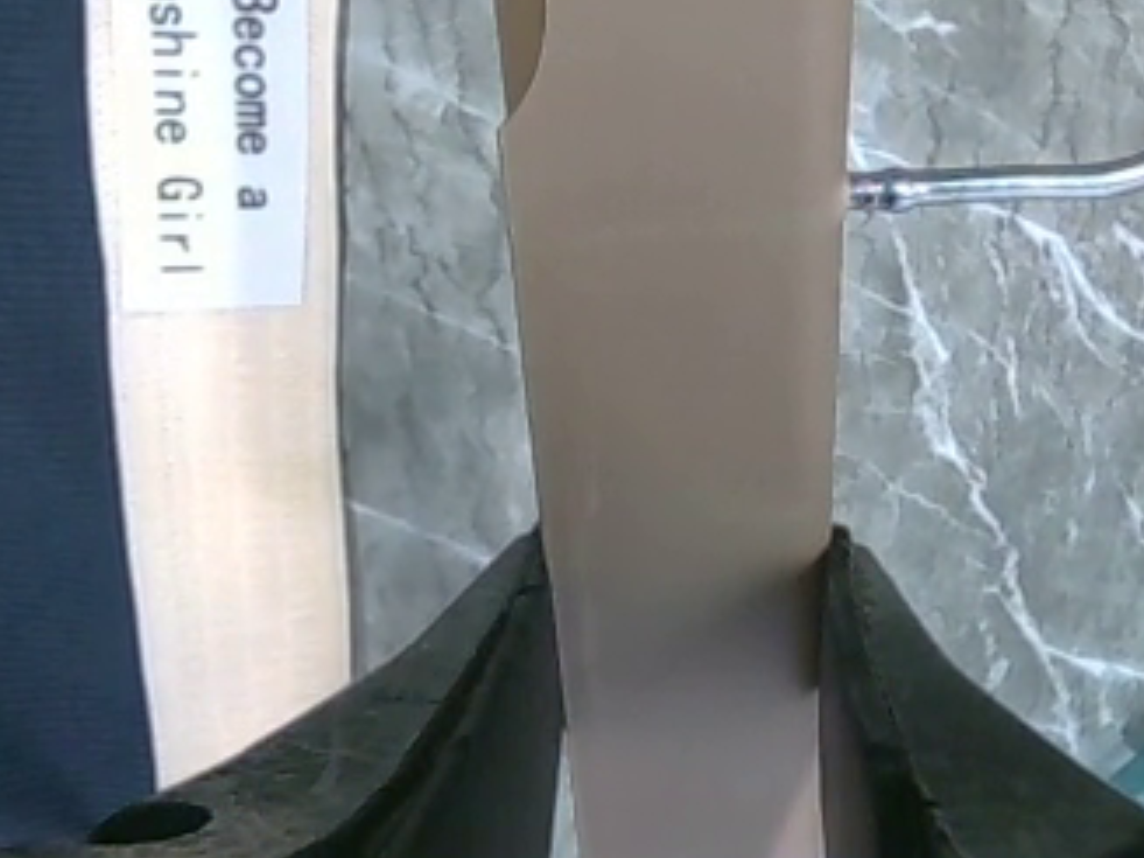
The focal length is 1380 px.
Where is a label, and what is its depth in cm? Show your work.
Location: (204, 145)
Opposite edges: (110, 96), (309, 96)
Apparent size = 309 − 110 = 199 px
Actual size ≈ 2.8 cm
Distance from the camera = focal length × actual size / apparent size = 1380 × 2.8 / 199 = 19.4 cm
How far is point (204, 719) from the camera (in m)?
0.244
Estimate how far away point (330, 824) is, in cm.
7.4
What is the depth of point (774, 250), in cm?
11.4
